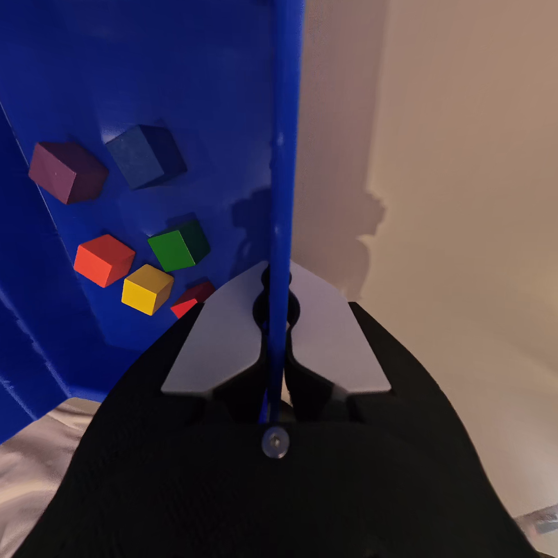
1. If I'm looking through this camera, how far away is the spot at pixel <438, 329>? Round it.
about 7 inches
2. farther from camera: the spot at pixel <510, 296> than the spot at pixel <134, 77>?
yes
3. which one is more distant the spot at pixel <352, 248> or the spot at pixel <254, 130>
the spot at pixel <352, 248>
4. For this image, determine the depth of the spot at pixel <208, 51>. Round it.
about 5 inches
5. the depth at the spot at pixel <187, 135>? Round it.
about 5 inches
